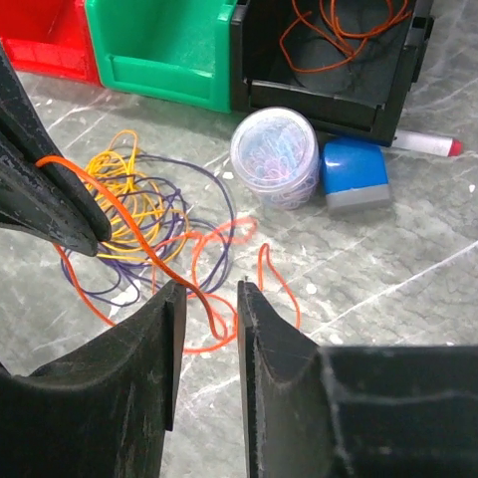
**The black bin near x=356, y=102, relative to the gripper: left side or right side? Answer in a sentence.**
For alignment with the black bin, the direction of travel is right.

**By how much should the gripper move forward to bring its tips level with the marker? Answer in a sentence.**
Projected onto the approach axis, the distance from the fingertips to the marker comes to 167 millimetres.

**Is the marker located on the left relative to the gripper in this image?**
No.

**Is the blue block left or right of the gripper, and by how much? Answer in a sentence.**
Measured left/right from the fingertips, the blue block sits 92 millimetres to the right.

